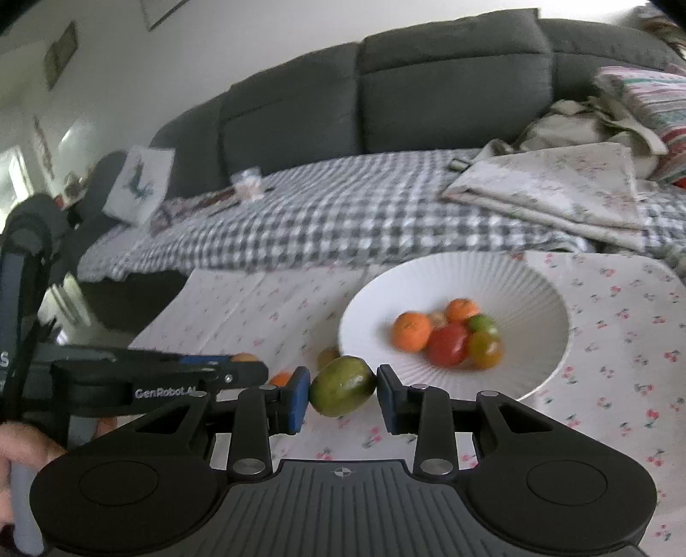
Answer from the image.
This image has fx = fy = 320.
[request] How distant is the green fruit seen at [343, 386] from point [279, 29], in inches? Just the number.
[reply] 56.1
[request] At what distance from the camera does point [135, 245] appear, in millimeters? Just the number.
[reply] 898
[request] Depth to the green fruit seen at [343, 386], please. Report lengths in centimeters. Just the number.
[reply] 12.8
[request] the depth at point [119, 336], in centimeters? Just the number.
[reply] 123.8
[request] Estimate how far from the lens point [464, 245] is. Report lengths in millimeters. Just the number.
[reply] 389
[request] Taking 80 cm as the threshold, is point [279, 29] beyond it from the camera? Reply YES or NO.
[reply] YES.
